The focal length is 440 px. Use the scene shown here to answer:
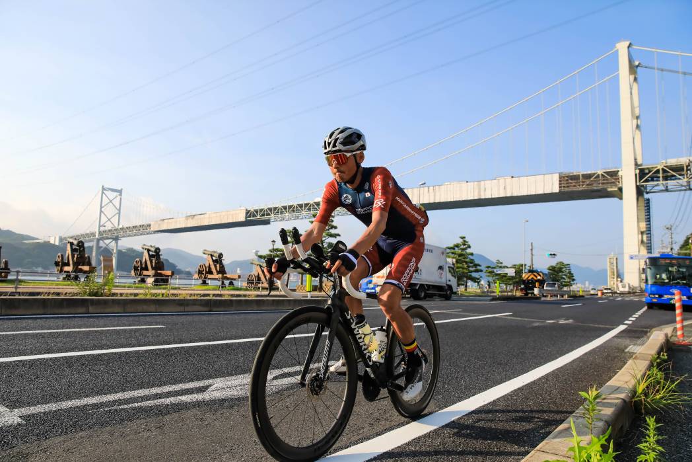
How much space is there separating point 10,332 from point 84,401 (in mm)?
3811

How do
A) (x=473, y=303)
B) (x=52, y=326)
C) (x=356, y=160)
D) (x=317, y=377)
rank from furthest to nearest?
1. (x=473, y=303)
2. (x=52, y=326)
3. (x=356, y=160)
4. (x=317, y=377)

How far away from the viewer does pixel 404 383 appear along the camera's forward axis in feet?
9.80

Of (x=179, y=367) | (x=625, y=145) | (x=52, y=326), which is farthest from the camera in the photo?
(x=625, y=145)

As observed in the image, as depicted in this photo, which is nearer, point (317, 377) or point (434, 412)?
point (317, 377)

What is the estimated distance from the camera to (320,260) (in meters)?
2.47

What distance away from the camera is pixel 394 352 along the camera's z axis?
3008 millimetres

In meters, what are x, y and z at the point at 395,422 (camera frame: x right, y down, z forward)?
(0.33, 1.27, 2.93)

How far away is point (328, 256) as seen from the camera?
7.88 ft

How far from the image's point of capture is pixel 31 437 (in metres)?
2.41

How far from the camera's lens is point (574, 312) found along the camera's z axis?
15.8m

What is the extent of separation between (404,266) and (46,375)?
3148 mm

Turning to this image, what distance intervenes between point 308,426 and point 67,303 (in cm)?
906

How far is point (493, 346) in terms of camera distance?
6.66 m

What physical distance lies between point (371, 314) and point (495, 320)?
3.09 meters

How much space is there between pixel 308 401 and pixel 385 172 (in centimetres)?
149

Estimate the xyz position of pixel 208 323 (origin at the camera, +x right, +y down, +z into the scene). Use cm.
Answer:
(-251, 168, 804)

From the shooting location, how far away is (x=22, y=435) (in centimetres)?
243

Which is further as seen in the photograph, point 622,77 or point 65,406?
point 622,77

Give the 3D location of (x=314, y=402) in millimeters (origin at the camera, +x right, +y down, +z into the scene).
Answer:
(-169, 927, 2385)

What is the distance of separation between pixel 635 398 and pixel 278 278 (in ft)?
8.91

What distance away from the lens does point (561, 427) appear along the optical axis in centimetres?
248

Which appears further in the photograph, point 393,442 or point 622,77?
point 622,77
